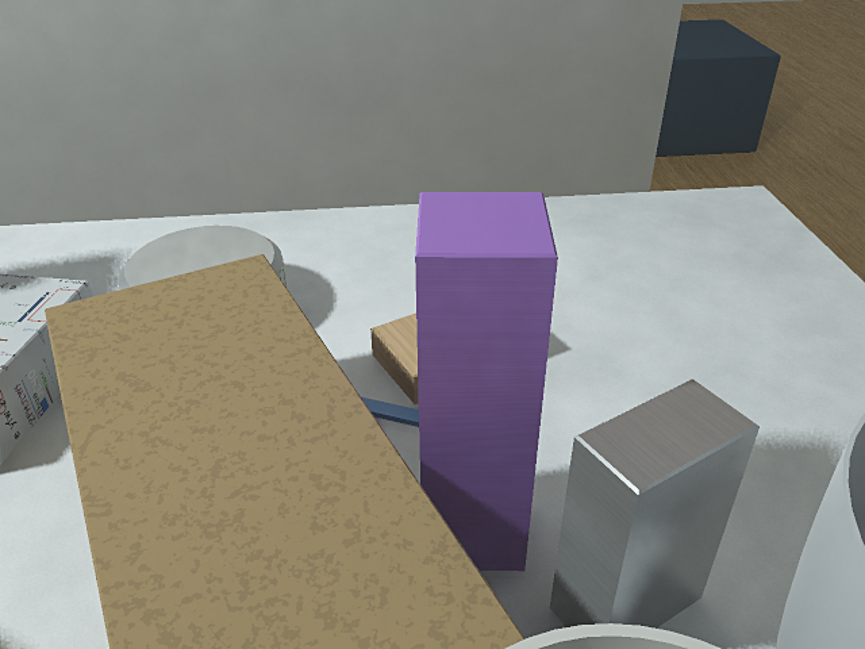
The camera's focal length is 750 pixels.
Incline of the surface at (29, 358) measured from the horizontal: 90°
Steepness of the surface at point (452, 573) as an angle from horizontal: 0°
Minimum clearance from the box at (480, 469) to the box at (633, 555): 1.7 centimeters
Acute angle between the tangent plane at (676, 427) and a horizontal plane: 0°
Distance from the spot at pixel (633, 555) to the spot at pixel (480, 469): 5.6 centimeters
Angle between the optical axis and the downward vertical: 54°
